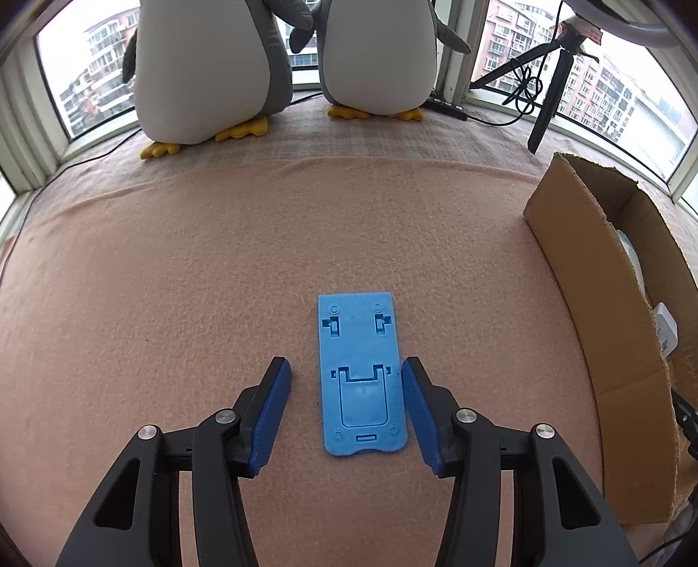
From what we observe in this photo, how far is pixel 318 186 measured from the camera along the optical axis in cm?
18.4

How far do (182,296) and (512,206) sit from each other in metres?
0.241

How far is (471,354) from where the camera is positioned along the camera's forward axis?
12.6cm

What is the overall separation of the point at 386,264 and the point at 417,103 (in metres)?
0.202

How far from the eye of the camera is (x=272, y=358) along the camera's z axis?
0.115 metres

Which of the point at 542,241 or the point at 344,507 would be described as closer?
the point at 344,507

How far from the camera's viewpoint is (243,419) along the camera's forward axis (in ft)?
0.240

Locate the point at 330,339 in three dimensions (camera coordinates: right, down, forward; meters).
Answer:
(-0.008, 0.025, 0.122)

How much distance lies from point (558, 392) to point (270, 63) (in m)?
0.333

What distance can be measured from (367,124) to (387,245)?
0.524ft

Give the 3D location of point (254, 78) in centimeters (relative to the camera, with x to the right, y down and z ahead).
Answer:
(-8.5, -18.7, 18.8)

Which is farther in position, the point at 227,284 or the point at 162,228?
the point at 162,228

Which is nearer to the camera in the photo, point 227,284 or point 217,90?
point 227,284

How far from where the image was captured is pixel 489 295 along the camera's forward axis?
14.4 centimetres

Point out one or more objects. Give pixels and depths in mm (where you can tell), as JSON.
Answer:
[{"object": "blue plastic stand", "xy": [358, 374], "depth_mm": 115}, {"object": "peach blanket", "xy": [181, 272], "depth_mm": 145}, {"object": "tripod", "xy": [559, 82]}]

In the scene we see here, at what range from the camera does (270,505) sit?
0.087m

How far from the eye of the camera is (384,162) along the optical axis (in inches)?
7.94

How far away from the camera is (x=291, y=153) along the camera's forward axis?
21.0 centimetres
